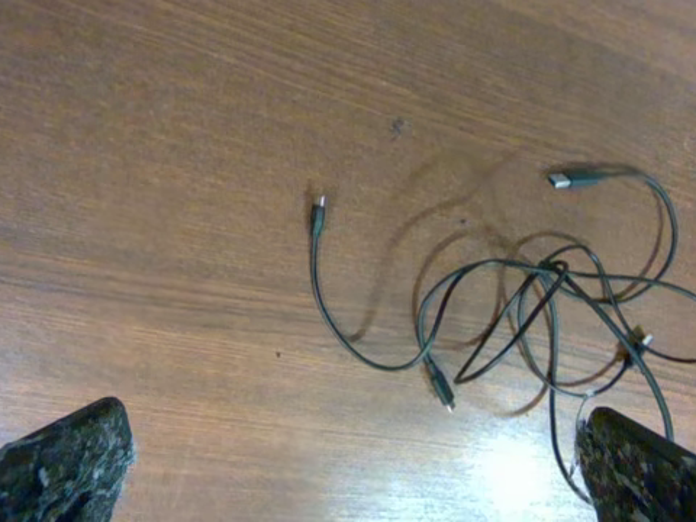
Q1. Point column 232, row 453 closer than 400 millimetres to the lens? (yes/no)
A1. Yes

Q2. is the camera less than 200 millimetres away from point column 669, row 168
(yes/no)
A2. No

Q3. What is the depth value of point column 176, row 290 in mm?
A3. 313 millimetres

